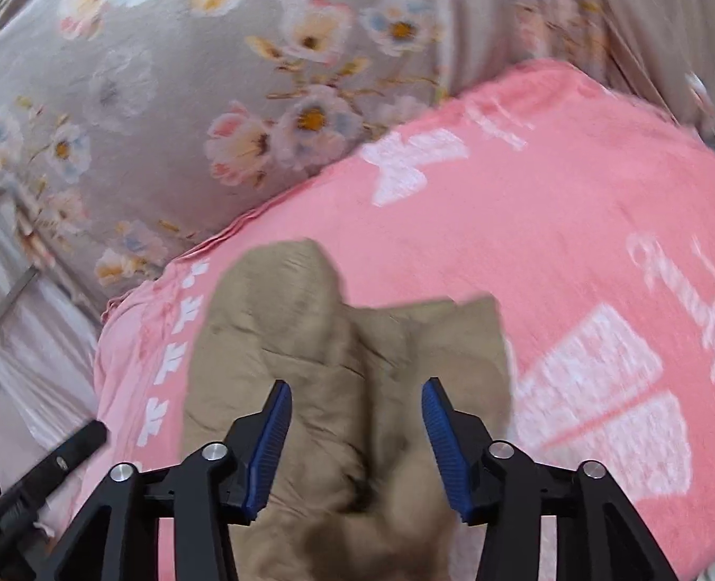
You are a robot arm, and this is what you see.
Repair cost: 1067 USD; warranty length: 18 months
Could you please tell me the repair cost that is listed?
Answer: 1067 USD
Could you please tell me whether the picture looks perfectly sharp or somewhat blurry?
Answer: The picture looks somewhat blurry, with soft detail in many areas.
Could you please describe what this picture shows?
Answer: A black gripper with blue finger pads is positioned over a crumpled tan cloth item lying on a pink cloth with white patterns, with floral fabric behind it.
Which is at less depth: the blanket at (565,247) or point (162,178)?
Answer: The blanket at (565,247).
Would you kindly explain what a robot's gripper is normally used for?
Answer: A gripper is normally used for grasping, holding and moving objects.
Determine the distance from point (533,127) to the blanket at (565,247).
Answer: 35.3 centimeters.
